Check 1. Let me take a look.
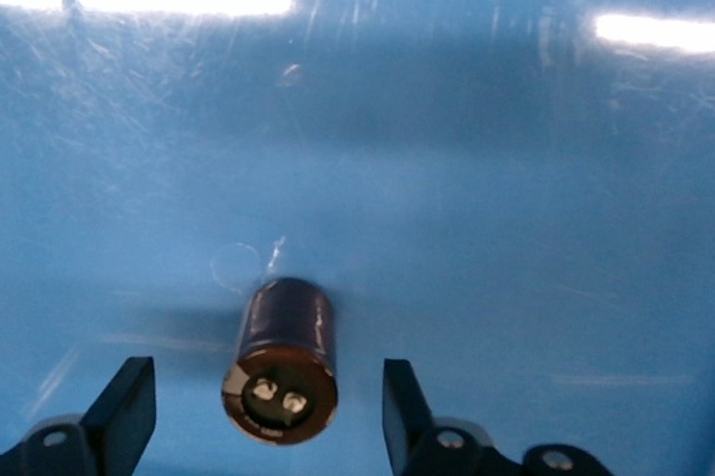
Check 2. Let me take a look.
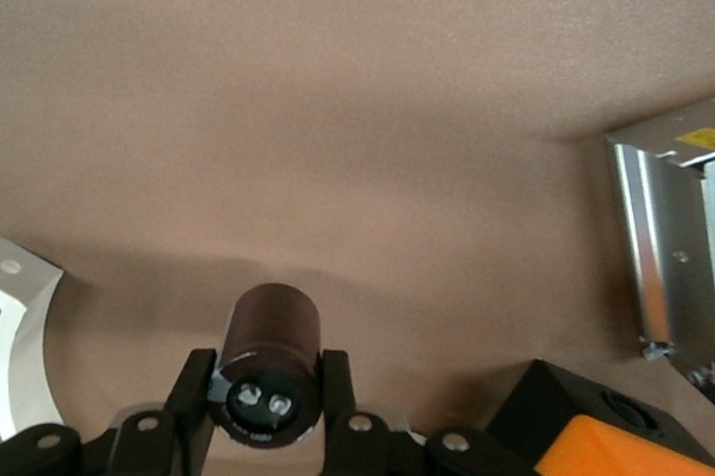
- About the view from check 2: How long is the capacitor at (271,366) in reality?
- Roughly 1.9 inches
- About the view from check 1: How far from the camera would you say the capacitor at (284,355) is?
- Roughly 5.3 inches
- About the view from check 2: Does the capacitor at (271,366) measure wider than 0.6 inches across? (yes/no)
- Yes
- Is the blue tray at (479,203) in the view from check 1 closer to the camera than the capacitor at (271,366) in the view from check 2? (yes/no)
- No
